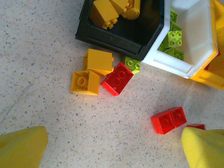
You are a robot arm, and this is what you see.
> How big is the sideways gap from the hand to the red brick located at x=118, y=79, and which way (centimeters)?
0.6 cm right
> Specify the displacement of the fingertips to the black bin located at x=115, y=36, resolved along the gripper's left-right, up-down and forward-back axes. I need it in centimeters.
0.2 cm right / 4.2 cm up / 15.4 cm forward
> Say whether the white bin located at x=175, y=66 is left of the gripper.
No
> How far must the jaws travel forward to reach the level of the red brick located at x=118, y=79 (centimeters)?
13.4 cm
